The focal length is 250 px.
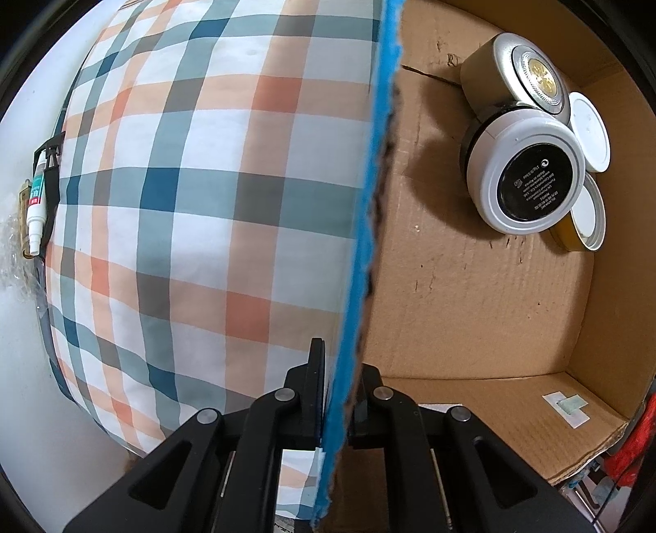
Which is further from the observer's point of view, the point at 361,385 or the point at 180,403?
the point at 180,403

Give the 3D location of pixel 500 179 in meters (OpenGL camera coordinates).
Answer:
(0.082, 0.046, -0.094)

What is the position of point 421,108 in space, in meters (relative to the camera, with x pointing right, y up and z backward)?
(0.059, 0.108, -0.128)

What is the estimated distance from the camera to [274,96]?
0.129 meters

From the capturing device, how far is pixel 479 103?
0.109m

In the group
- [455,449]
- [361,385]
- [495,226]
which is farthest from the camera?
[495,226]

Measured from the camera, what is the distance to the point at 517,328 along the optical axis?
0.152m

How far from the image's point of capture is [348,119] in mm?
131

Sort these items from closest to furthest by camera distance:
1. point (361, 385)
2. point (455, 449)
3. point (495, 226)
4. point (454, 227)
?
point (455, 449) < point (361, 385) < point (495, 226) < point (454, 227)

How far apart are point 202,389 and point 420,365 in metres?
0.163

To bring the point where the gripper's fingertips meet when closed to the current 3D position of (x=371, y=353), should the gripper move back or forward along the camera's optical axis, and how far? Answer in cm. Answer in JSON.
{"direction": "forward", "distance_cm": 2.5}

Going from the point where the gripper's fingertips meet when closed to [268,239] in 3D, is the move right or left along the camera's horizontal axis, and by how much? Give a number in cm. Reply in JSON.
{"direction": "left", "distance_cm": 3.7}

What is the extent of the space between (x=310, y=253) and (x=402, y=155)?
0.269 ft

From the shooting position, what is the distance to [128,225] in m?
0.141

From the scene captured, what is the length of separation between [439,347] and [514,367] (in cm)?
8.5

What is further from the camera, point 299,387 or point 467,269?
point 467,269

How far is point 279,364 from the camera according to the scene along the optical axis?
0.158 m

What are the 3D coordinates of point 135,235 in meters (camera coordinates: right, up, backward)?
(-0.143, 0.030, -0.142)

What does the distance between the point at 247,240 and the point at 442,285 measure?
0.125 metres

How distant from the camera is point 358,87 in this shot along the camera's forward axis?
126mm

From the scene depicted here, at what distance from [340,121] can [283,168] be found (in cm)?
4.6

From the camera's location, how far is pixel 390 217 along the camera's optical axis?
141 mm

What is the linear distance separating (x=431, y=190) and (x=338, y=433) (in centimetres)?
13.6

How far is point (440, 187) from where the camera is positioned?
137 millimetres

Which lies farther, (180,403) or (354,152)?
(180,403)

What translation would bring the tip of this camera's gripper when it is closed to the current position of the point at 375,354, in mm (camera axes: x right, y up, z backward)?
(30, -17, -26)

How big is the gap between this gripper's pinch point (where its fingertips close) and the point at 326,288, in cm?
3.3
